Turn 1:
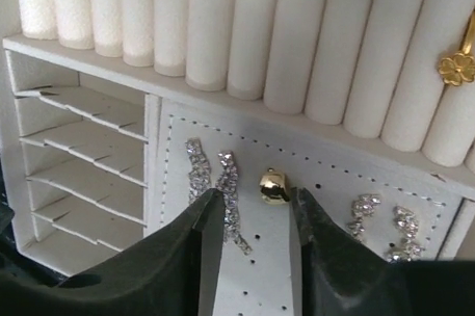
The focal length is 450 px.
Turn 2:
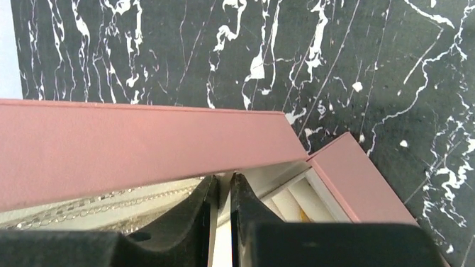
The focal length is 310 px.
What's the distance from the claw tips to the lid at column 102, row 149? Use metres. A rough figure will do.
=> 0.06
